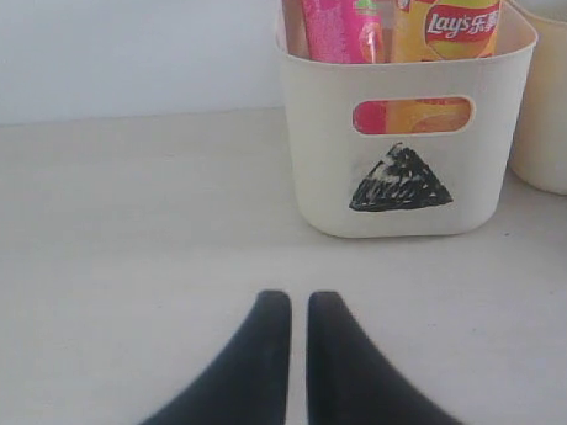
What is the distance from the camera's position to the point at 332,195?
1.455ft

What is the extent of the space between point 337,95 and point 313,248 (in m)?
0.13

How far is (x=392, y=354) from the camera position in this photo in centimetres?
36.9

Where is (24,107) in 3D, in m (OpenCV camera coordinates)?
(-0.287, -0.117, 0.686)

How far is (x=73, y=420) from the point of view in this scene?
0.35 meters

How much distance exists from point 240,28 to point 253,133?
110mm

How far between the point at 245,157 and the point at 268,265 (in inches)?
6.84

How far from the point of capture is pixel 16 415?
35.6 cm

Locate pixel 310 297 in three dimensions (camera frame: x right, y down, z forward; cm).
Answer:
(0.5, 1.5, 11.0)

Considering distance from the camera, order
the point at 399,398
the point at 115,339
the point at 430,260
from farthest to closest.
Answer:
the point at 430,260 > the point at 115,339 > the point at 399,398

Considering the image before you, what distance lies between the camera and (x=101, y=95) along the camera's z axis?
678mm

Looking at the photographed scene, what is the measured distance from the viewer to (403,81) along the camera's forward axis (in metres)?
0.37

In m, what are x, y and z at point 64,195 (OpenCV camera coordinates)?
(-0.197, -0.016, 0.559)

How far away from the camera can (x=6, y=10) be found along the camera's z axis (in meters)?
0.62

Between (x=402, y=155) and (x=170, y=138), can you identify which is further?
(x=170, y=138)

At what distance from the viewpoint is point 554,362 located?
35.4 centimetres

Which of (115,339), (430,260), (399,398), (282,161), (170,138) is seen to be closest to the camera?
(399,398)

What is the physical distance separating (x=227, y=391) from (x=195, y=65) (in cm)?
61.5

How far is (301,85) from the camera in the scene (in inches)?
15.72

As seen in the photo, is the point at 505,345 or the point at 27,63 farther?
the point at 27,63

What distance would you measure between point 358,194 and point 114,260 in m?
0.19

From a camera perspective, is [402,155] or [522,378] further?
[402,155]

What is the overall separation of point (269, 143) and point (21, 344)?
30.5cm
